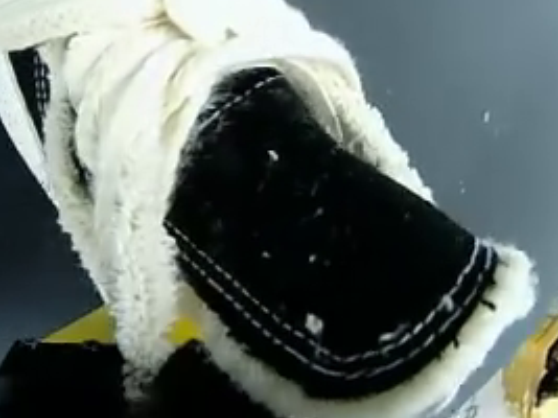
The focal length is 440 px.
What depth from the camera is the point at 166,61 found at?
78mm

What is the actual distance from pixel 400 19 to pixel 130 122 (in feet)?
0.609

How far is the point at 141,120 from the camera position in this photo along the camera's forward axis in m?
0.077

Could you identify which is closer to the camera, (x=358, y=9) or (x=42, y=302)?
(x=42, y=302)

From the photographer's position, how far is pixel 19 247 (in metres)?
0.151

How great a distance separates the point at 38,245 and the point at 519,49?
326 millimetres

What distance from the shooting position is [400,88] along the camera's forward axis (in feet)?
0.728

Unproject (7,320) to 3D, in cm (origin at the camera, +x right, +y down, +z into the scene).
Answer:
(-10.8, 5.1, 15.5)

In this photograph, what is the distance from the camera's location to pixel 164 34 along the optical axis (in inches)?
3.14

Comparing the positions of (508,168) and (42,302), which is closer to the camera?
(42,302)

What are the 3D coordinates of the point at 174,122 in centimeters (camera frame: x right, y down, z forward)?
(-1.9, -1.6, 7.9)

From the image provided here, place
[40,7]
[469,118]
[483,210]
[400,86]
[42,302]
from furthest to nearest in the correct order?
[483,210], [469,118], [400,86], [42,302], [40,7]

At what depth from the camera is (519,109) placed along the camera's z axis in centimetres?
28.6

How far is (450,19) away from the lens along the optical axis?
0.768 feet

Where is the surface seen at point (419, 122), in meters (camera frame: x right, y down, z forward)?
(0.079, -0.044, 0.233)

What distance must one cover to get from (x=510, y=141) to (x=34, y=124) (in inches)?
11.66

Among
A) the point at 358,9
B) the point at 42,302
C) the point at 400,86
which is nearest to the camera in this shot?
the point at 42,302

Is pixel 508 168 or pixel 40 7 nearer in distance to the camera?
pixel 40 7

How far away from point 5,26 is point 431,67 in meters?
0.218

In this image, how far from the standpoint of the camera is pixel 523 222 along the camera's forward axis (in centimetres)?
31.7

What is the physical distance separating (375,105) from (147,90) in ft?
0.525

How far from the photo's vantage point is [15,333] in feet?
0.517

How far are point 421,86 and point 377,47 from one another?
0.038 meters
